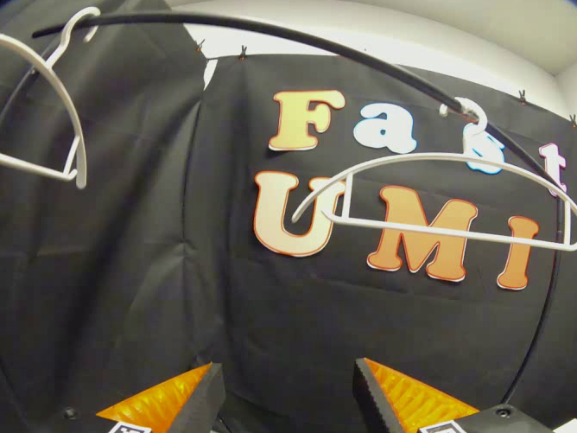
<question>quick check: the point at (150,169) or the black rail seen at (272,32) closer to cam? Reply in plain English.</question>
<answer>Looks like the black rail seen at (272,32).</answer>
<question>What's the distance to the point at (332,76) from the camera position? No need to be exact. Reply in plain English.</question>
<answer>The point at (332,76) sits about 1.01 m away.</answer>
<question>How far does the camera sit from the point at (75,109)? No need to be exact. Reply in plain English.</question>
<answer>Somewhere near 0.47 m.</answer>
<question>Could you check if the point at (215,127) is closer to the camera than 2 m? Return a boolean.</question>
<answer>true</answer>
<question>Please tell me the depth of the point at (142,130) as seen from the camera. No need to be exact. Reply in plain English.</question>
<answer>The camera is 0.76 m from the point at (142,130).</answer>
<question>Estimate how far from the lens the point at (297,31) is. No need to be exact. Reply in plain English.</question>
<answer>It's roughly 0.22 m from the lens.</answer>
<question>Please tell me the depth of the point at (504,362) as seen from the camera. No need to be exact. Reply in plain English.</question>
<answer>0.61 m.</answer>
